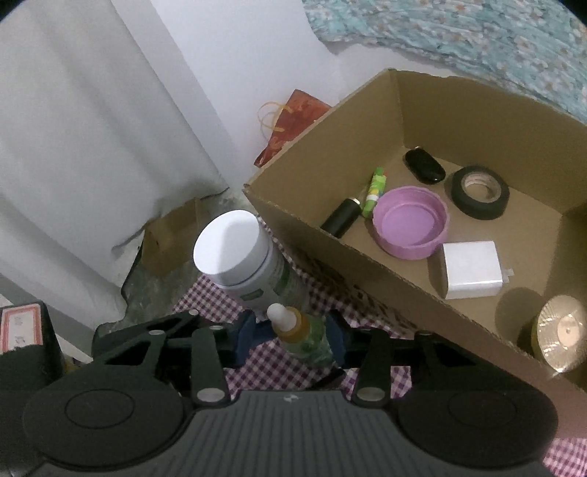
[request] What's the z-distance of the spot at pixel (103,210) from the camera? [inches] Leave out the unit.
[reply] 34.6
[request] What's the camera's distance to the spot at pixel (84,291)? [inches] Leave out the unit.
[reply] 35.9
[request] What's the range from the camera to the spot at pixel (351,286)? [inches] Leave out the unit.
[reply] 7.3
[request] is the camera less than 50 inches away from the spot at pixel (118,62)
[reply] yes
